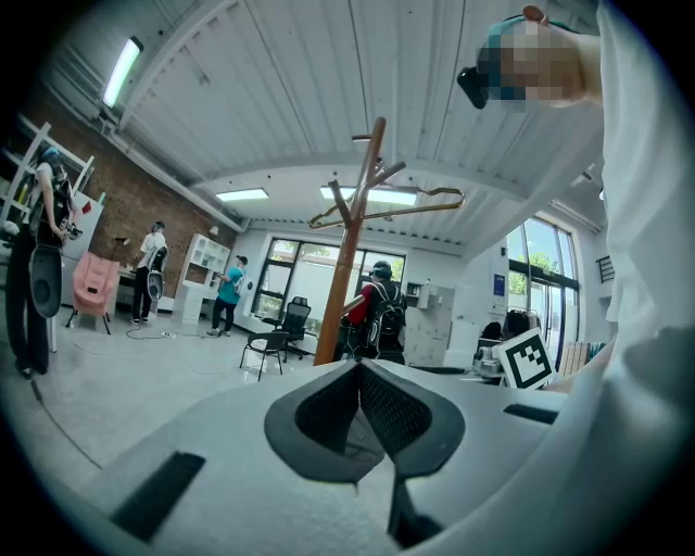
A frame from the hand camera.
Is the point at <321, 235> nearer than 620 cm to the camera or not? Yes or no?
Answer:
Yes.
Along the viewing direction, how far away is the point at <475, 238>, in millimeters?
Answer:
I'd estimate 2749 mm.
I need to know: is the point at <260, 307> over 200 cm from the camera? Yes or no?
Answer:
Yes.
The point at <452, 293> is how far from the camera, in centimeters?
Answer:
Roughly 280.3 cm from the viewpoint.
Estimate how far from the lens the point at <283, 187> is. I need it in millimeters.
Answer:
Somewhere near 2631 mm.
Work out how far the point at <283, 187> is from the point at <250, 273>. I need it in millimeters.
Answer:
approx 2335 mm
